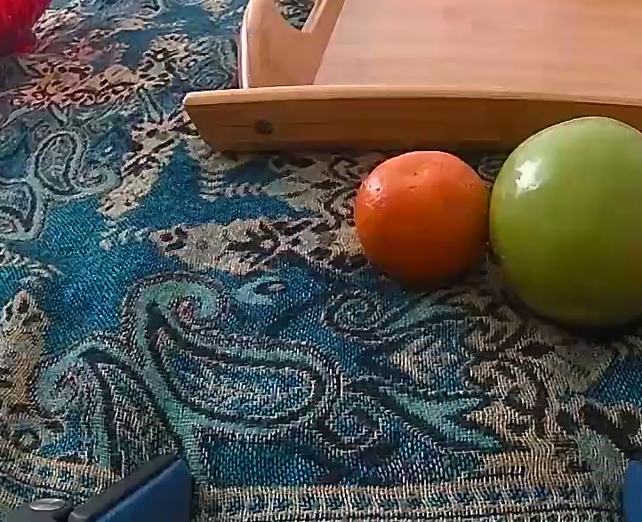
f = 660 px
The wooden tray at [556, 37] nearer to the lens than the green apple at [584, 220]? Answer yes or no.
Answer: No
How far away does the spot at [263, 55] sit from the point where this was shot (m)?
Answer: About 0.278 m.
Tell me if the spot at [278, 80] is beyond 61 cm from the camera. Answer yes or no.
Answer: No
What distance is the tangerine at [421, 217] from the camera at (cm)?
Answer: 18.2 cm or so.
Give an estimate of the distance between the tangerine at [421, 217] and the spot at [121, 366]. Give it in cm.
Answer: Around 9.3 cm.
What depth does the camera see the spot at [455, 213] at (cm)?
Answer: Looks like 18.1 cm.
